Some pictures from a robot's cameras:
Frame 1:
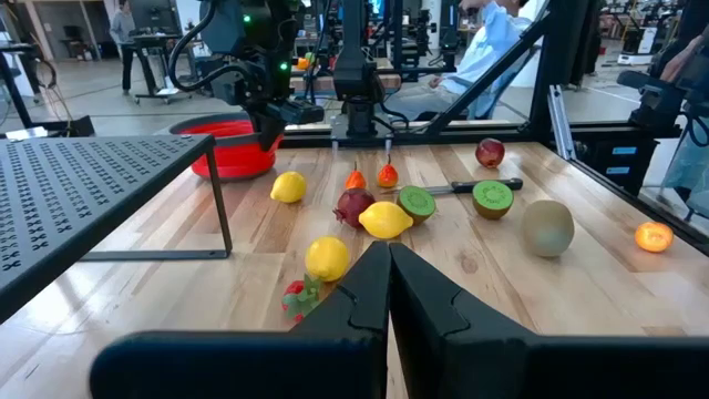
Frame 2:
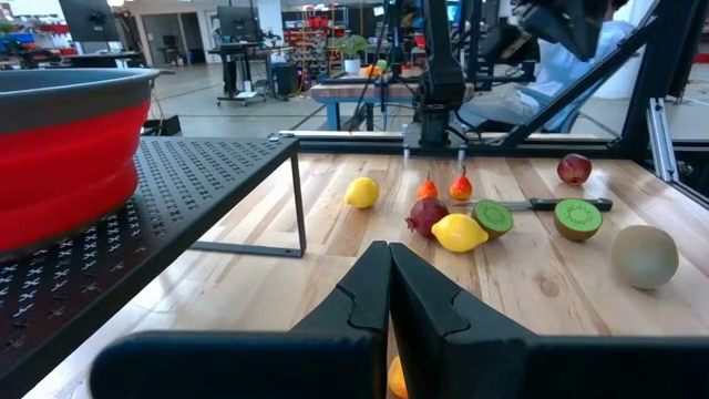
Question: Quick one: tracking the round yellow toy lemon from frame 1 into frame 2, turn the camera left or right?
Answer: right

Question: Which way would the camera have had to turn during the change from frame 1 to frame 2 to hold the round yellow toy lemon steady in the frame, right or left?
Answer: right

